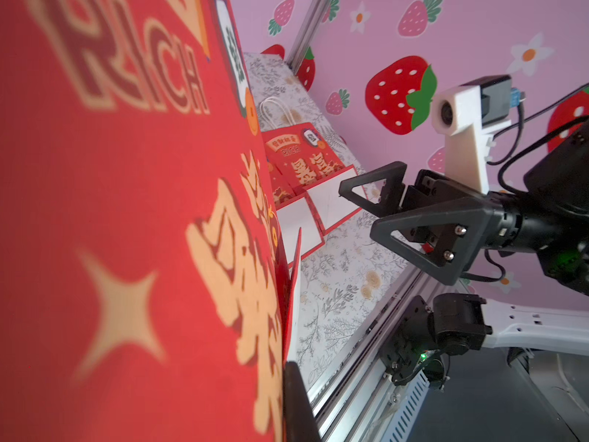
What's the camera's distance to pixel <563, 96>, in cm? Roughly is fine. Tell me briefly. The camera sees pixel <563, 96> at a depth of 46 centimetres.
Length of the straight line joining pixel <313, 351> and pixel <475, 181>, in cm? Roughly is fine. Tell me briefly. Straight-line distance, pixel <313, 351> to pixel <475, 181>: 32 centimetres.
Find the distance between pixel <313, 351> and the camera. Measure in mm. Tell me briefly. Pixel <313, 351> lies at roughly 397 millimetres from the camera.
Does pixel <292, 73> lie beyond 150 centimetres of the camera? No.
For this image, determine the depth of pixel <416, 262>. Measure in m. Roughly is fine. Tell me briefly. Looking through the camera, pixel <416, 262> is about 0.20 metres away.
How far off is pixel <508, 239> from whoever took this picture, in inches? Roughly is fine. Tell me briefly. From where the picture was taken, pixel <508, 239> is about 8 inches away.
